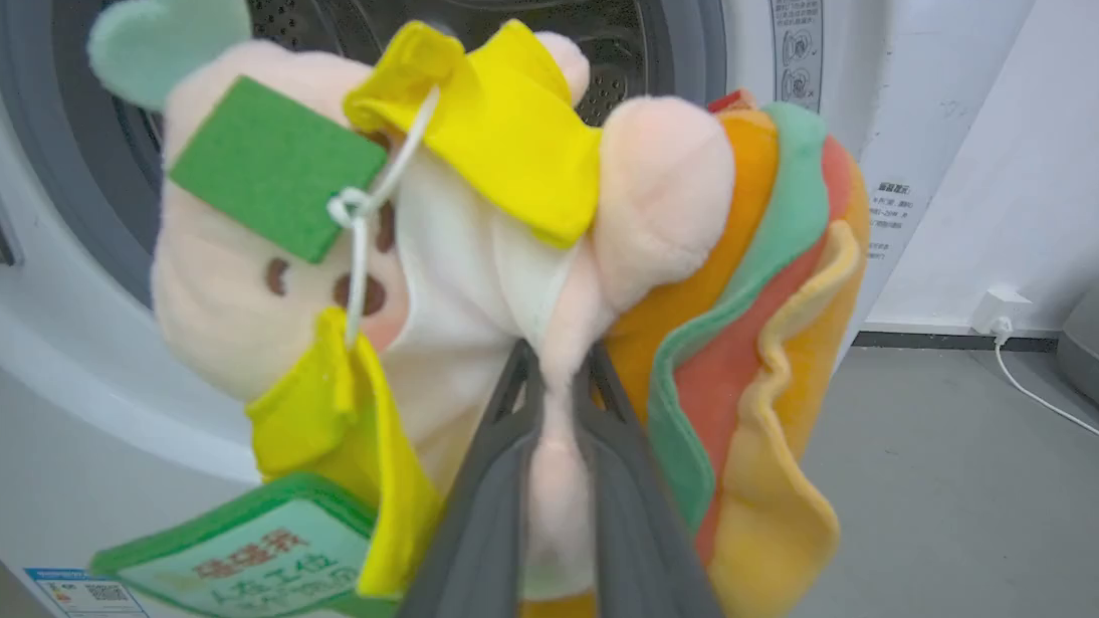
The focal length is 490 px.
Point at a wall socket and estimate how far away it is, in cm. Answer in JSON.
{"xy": [1002, 303], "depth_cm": 104.0}
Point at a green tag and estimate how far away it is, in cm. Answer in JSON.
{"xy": [270, 158], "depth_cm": 8.2}
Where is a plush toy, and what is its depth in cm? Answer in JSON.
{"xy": [408, 223], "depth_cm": 9.0}
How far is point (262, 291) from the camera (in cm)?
8.8
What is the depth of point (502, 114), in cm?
9.5
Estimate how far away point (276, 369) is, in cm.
9.1
